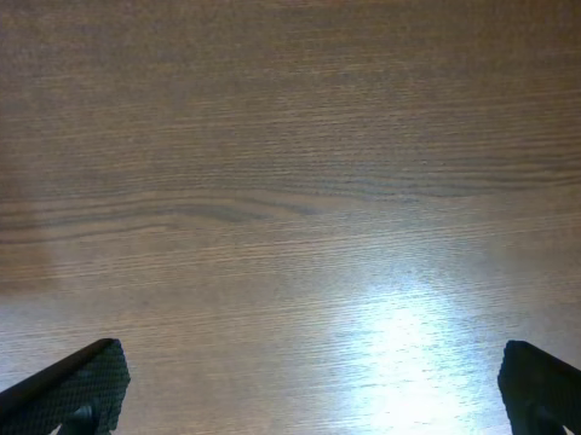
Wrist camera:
Query: Is it the case that the surface at [562, 344] is closer to the camera than the surface at [61, 87]? (yes/no)
Result: No.
Query: From this vantage point, how far off is the surface at [536, 239] (mm)? Leave out the unit.
Result: 300
Query: Tell me the distance from the camera to the surface at [69, 83]. Answer in mm. Leave out the unit.
Result: 251
Query: What's the camera's distance to the surface at [332, 198] (mm)? Leave out the unit.
Result: 281
Query: Where along the depth axis is the surface at [375, 239], counting from the camera (mm)? Leave out the unit.
Result: 291
